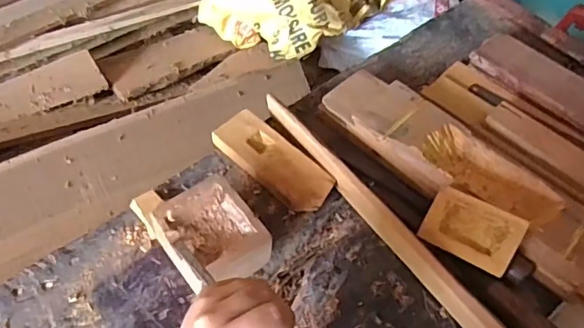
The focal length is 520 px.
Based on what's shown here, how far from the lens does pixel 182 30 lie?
4.948ft

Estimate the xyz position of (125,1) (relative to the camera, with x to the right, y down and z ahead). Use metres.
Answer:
(-0.439, -0.427, 1.363)

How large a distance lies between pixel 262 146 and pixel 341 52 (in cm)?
86.1

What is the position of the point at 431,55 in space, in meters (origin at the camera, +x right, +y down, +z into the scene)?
(0.205, -0.159, 0.777)

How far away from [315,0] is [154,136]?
51.9cm

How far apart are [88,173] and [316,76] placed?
2.308 feet

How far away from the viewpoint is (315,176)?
0.611 metres

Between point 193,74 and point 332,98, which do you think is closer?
point 332,98

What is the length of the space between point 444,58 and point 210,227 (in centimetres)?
44.8

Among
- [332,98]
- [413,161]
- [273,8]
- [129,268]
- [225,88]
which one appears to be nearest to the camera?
[129,268]

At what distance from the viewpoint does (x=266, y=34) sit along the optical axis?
1314mm

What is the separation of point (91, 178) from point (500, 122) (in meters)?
0.704

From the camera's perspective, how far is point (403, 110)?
0.640 m

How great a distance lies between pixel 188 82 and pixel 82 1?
322 millimetres

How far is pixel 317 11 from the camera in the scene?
1.256m

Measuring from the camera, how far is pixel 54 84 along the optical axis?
1.214 m

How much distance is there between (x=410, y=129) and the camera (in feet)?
2.063

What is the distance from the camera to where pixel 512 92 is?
721mm

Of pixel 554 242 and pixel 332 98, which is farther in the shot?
pixel 332 98

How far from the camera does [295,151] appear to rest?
63.0 centimetres

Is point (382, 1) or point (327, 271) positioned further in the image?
point (382, 1)

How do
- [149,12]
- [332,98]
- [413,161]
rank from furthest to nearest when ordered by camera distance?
[149,12]
[332,98]
[413,161]

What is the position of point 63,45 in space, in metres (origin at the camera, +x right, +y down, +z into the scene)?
(-0.584, -0.302, 1.315)
